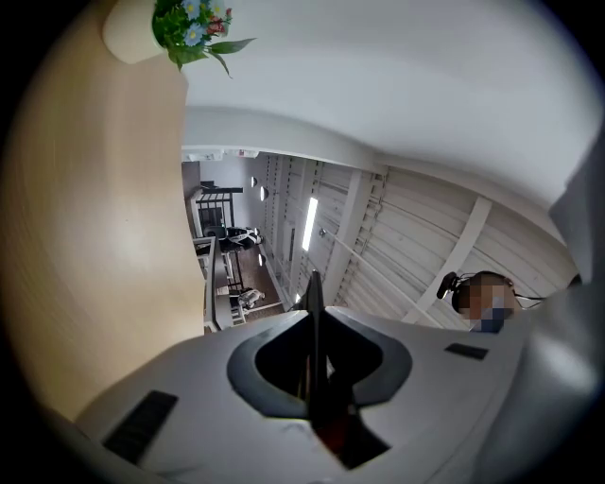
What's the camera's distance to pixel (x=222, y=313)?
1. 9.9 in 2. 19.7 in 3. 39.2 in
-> 3.
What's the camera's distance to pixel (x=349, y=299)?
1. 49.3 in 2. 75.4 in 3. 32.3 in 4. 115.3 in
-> 4.
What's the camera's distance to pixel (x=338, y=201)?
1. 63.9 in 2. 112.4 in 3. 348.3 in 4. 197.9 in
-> 2.
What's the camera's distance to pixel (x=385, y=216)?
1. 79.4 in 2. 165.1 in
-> 1.
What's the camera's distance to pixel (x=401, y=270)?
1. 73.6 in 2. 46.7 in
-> 1.
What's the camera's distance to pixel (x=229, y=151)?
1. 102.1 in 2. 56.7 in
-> 2.
